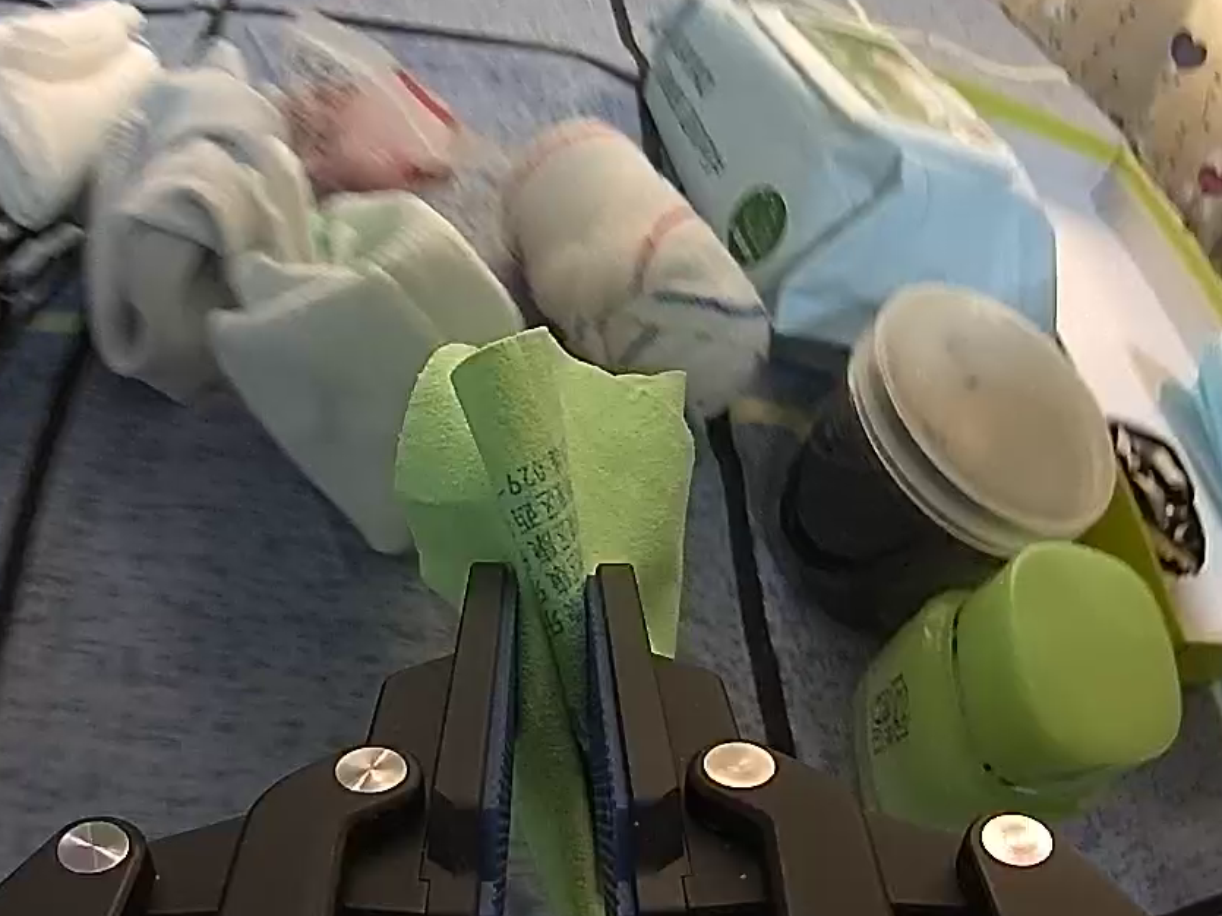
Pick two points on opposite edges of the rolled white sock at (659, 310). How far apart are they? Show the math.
True span ≈ 8.4 cm
Edges: (521, 154), (740, 401)
Span in the image = √((740 - 521)² + (401 - 154)²) = 330 px
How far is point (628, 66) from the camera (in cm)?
34.2
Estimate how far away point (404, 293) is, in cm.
15.5
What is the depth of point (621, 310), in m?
0.207
